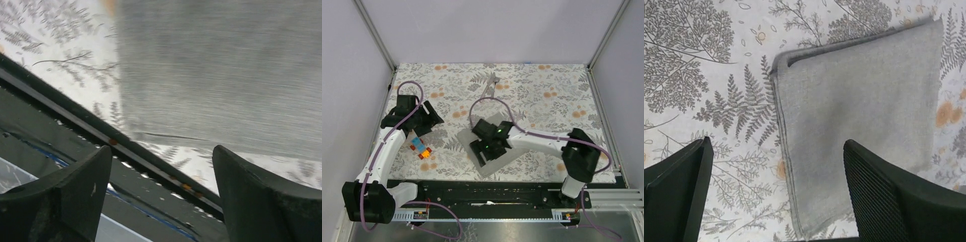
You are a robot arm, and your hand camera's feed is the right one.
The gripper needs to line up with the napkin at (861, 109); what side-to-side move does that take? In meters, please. 0.106 to the right
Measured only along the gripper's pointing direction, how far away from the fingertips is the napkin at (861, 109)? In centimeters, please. 15.6
